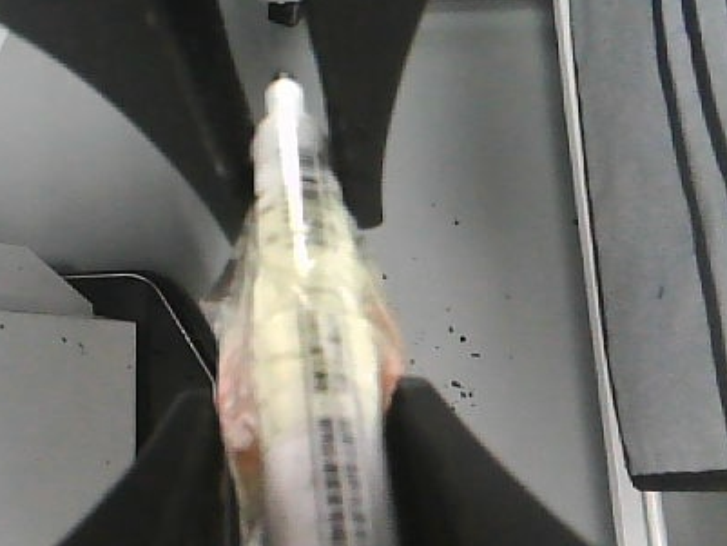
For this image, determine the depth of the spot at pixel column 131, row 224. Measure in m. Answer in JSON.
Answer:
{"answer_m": 1.107}
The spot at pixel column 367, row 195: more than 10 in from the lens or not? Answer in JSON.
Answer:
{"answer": false}
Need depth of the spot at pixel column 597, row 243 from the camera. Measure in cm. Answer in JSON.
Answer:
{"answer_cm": 66.1}
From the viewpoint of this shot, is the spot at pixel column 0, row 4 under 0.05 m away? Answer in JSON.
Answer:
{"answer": false}
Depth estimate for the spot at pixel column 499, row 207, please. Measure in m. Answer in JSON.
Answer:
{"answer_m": 1.122}
